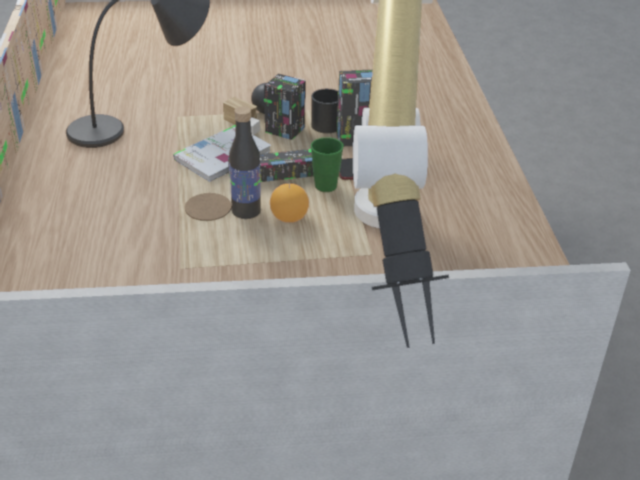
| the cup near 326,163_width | 0.2 feet |
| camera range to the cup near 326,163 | 5.9 feet |
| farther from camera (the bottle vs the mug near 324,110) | The mug |
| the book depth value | 6.4 feet |
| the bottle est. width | 0.2 feet |
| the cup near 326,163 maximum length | 0.4 feet |
